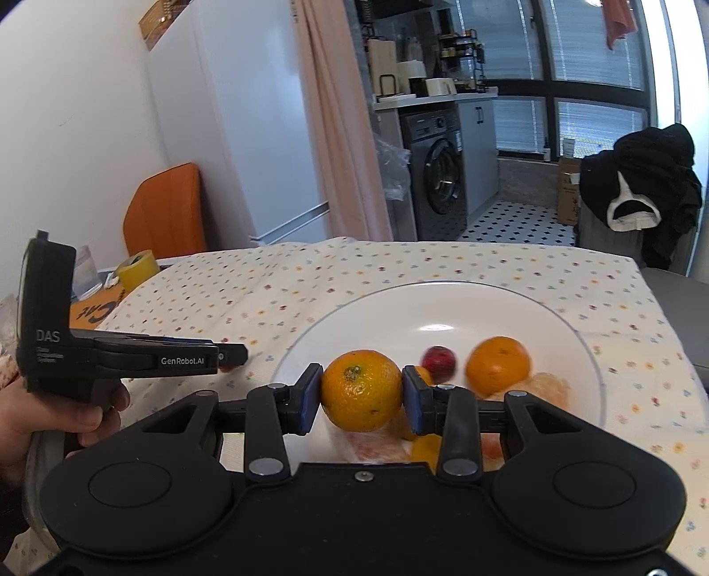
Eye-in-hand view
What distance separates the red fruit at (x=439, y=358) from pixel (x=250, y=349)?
182 millimeters
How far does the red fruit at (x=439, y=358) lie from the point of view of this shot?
217 millimeters
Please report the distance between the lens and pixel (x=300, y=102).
986 millimeters
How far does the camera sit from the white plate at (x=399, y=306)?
257 millimeters
